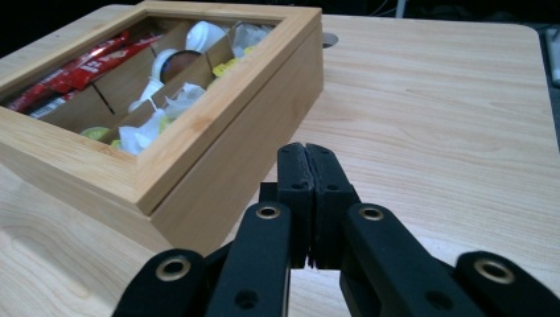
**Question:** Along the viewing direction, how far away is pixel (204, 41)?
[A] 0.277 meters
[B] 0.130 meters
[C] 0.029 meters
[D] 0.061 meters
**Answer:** A

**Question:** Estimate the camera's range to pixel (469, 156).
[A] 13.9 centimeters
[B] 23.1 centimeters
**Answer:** B

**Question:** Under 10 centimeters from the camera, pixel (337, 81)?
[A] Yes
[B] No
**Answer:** B

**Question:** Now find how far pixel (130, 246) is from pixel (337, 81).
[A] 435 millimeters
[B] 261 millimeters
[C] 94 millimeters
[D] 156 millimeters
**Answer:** B

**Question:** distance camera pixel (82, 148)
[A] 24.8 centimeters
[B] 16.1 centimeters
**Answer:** B

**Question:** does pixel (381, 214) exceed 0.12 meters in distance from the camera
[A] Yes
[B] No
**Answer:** B

